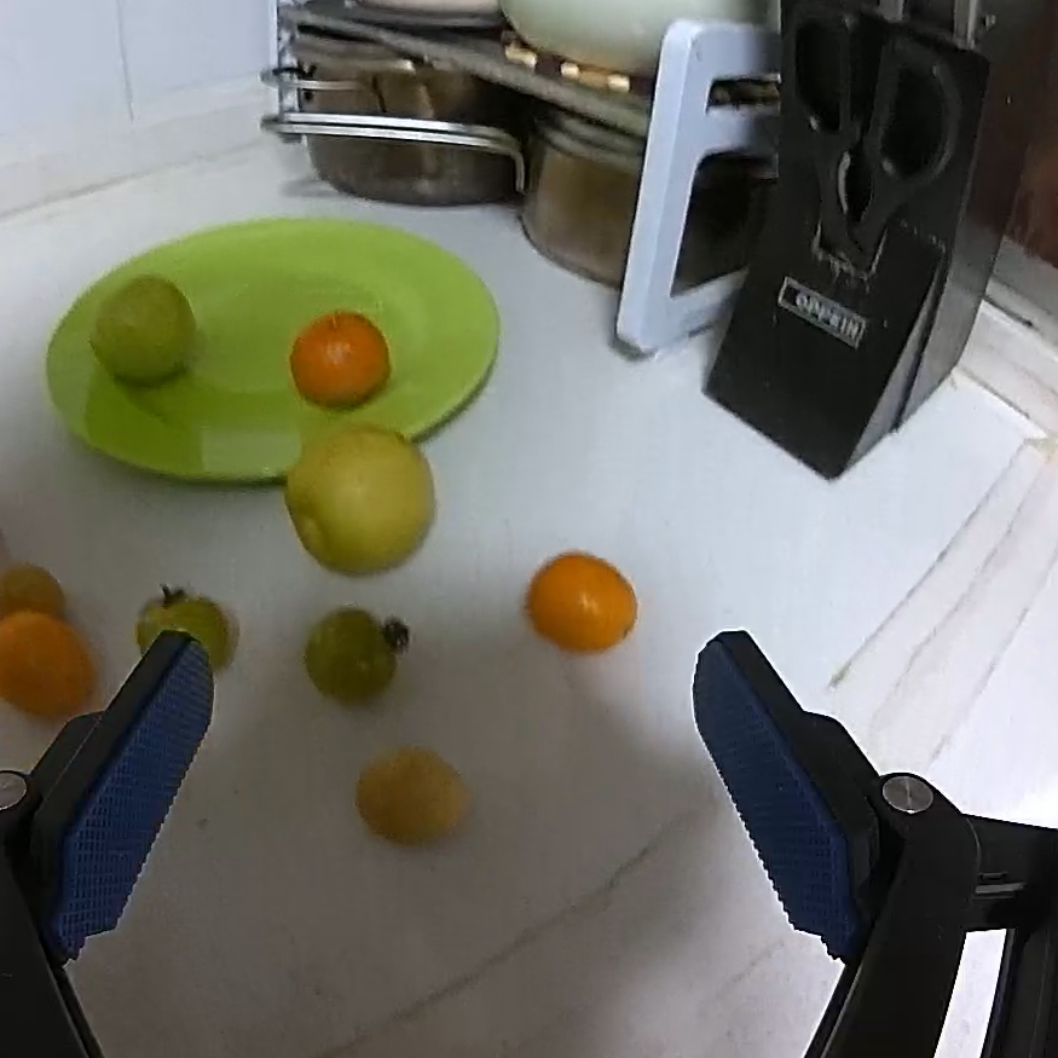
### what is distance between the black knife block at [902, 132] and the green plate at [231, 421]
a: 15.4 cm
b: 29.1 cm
b

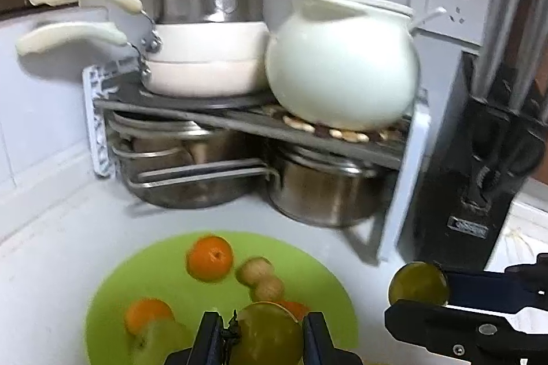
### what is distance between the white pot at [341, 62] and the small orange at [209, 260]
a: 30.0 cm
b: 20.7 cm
b

